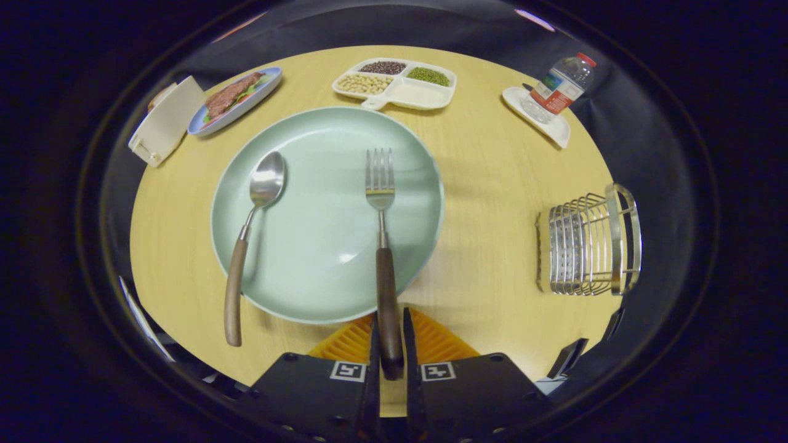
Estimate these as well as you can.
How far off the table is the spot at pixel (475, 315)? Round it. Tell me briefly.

It's 0 inches up.

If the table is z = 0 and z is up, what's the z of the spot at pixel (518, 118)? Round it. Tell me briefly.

Its height is 0 inches.

